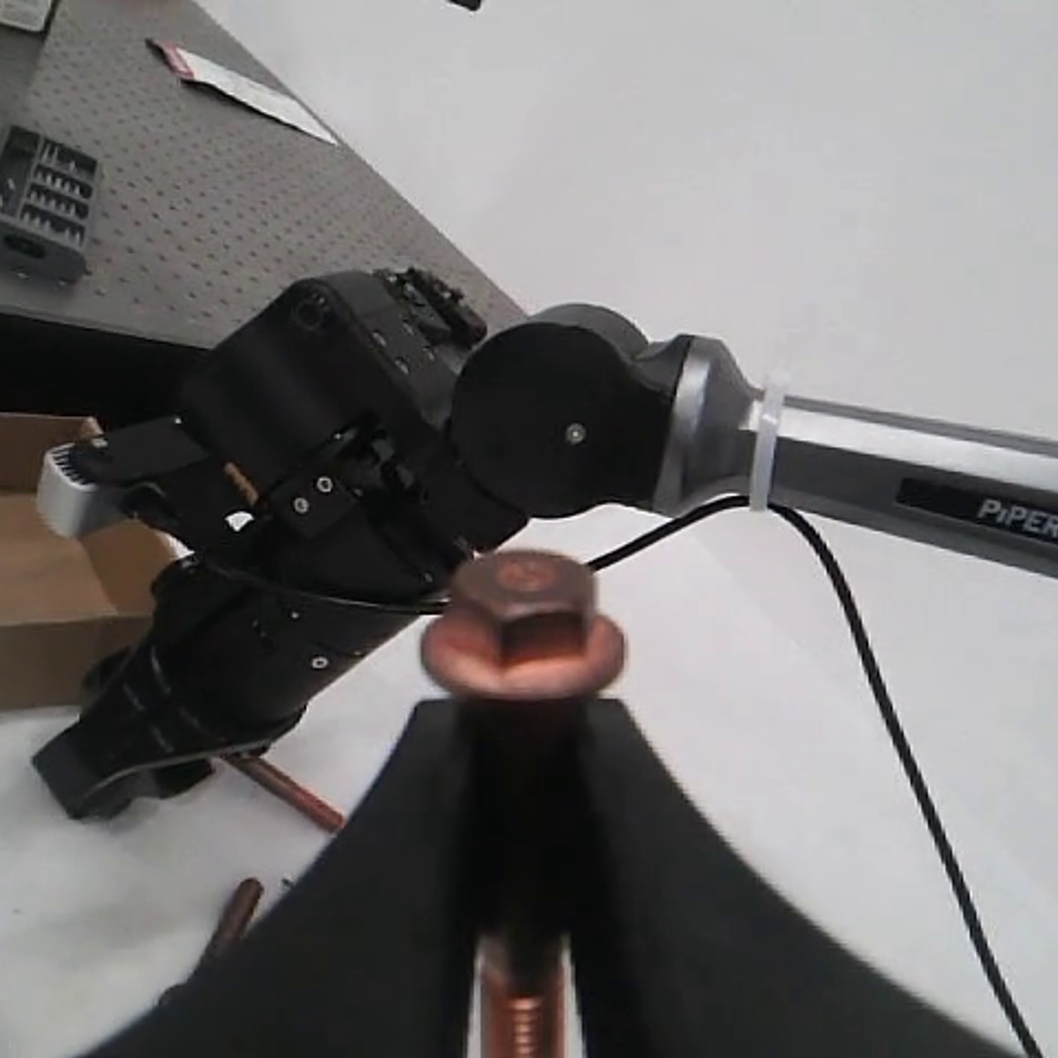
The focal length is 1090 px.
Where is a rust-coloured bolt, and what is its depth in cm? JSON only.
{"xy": [521, 633], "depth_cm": 9.8}
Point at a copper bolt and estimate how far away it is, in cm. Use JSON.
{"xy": [263, 772], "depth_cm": 47.7}
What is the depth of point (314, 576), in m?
0.357
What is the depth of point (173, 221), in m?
0.833
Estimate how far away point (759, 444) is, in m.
0.340
